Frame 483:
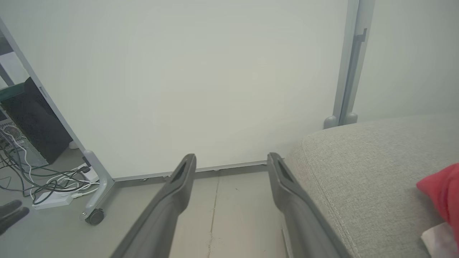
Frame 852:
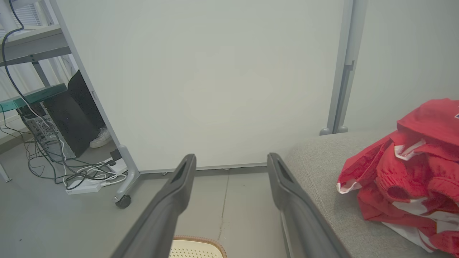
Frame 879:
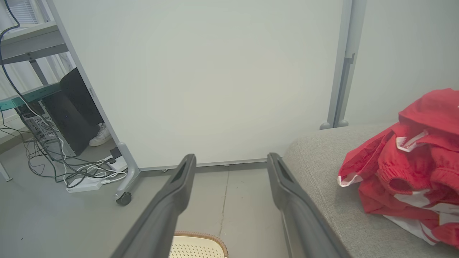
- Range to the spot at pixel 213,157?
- About 88.4 cm.
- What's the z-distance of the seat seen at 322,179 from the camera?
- About 34.3 cm.
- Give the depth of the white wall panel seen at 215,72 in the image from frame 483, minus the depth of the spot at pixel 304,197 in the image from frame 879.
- 46.9 cm.
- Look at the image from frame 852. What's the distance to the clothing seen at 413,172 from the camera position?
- About 19.9 cm.
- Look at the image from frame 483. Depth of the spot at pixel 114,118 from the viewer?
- About 63.0 cm.
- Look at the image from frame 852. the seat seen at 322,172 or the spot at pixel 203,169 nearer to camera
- The seat seen at 322,172.
